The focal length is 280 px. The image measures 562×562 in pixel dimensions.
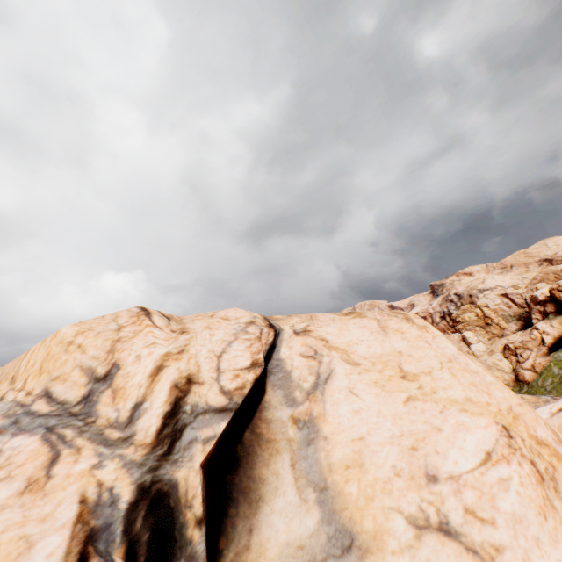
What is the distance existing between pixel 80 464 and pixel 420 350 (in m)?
9.16

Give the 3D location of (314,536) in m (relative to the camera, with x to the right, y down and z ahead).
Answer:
(0.61, 4.59, 5.04)

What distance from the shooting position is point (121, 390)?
5.23m

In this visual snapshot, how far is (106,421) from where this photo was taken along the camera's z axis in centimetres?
492

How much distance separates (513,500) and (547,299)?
45.3 meters

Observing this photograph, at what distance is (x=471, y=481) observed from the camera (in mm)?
5844

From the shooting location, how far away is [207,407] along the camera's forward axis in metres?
5.46

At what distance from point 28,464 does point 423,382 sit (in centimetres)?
859

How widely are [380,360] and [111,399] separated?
6981mm

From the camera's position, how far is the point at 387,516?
5.25 meters

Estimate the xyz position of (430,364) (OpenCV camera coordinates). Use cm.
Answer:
(460, 258, 864)

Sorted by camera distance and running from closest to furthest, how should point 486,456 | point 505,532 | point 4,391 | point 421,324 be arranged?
point 505,532, point 4,391, point 486,456, point 421,324

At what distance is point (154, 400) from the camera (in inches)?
202

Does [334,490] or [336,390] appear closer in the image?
[334,490]

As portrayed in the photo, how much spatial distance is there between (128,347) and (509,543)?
8003 millimetres

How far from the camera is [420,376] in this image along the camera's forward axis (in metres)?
8.11

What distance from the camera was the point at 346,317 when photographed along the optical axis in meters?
10.8

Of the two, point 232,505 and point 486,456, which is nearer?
point 232,505

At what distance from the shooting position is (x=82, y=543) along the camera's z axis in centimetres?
332

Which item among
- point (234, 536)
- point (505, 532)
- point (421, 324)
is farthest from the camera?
point (421, 324)

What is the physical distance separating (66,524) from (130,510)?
70 cm

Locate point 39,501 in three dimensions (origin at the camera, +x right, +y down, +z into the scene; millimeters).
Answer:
(-3118, 2857, 3635)

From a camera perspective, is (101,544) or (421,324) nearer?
(101,544)
